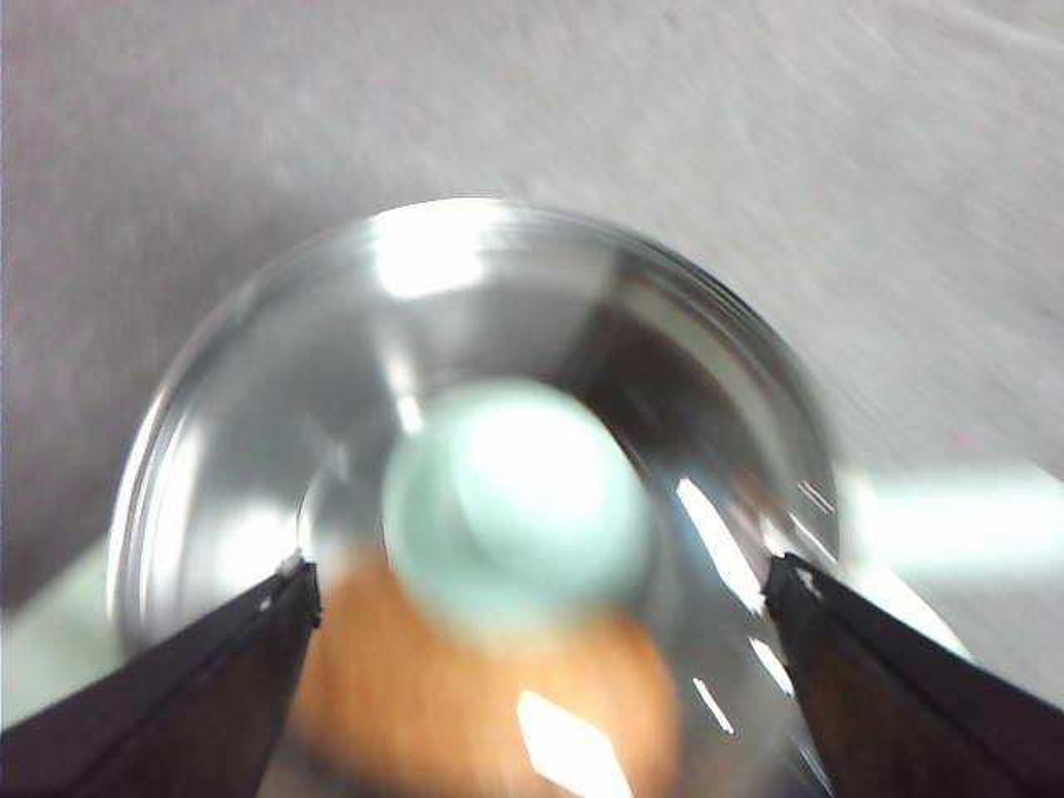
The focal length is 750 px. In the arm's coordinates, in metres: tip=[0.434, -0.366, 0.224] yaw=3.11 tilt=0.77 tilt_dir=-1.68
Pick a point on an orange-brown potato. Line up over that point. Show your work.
Orange-brown potato: pixel (489, 690)
Where the gripper would land: (542, 599)
Gap right in the picture ≈ -0.010 m
Gap up in the picture ≈ -0.014 m
Picture right, in the arm's axes = (cos(yaw), sin(yaw)) = (cos(3.11), sin(3.11)) = (-1.000, 0.032)
Picture up, in the arm's axes = (-sin(yaw), cos(yaw)) = (-0.032, -1.000)
Move = gap right × picture right + gap up × picture up = -0.010 × (-1.000, 0.032) + (-0.014) × (-0.032, -1.000) = (0.010, 0.014) m
Goal = tip + move = (0.434, -0.366) + (0.010, 0.014) = (0.444, -0.352) m
Length of the move = √(0.010² + 0.014²) = 0.017 m
Lined up before the move (within 0.02 m)? 0.017 < 0.02, so yes
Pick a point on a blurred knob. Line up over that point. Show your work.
Blurred knob: pixel (517, 506)
Where the gripper would land: (542, 599)
Gap right in the picture ≈ -0.004 m
Gap up in the picture ≈ 0.015 m
Picture right, in the arm's axes = (cos(yaw), sin(yaw)) = (cos(3.11), sin(3.11)) = (-1.000, 0.032)
Picture up, in the arm's axes = (-sin(yaw), cos(yaw)) = (-0.032, -1.000)
Move = gap right × picture right + gap up × picture up = -0.004 × (-1.000, 0.032) + 0.015 × (-0.032, -1.000) = (0.004, -0.015) m
Goal = tip + move = (0.434, -0.366) + (0.004, -0.015) = (0.438, -0.381) m
Length of the move = √(0.004² + (-0.015)²) = 0.016 m
Lined up before the move (within 0.02 m)? 0.016 < 0.02, so yes
